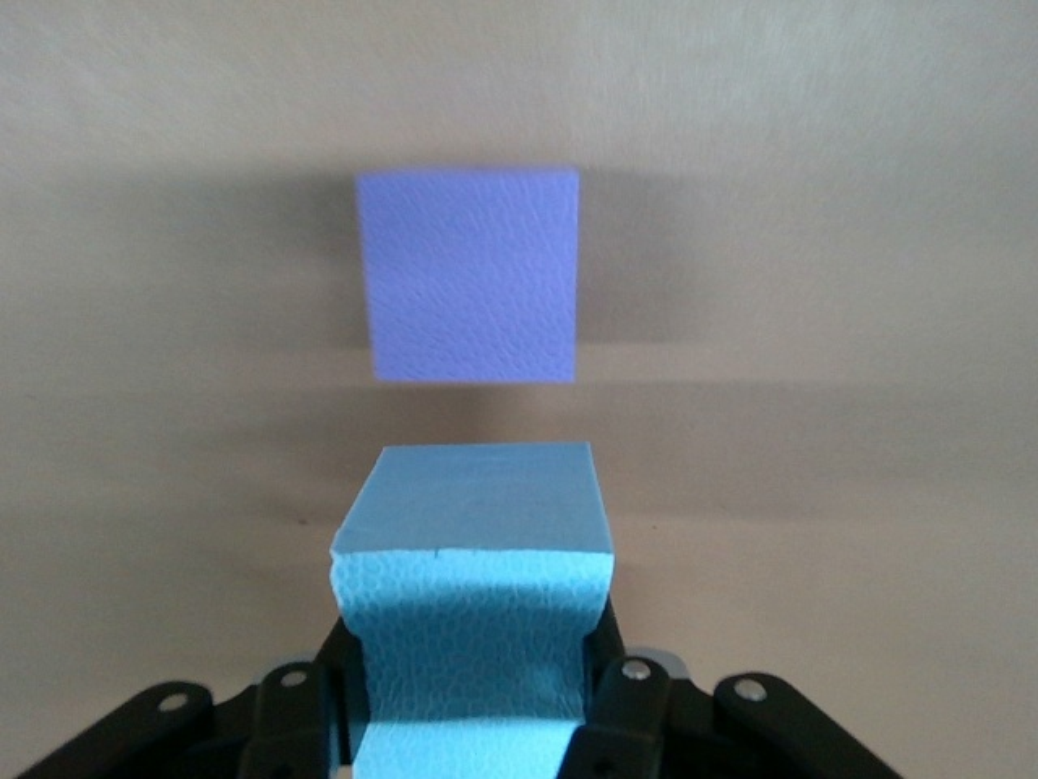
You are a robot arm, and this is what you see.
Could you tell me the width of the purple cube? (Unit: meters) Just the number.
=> 0.063
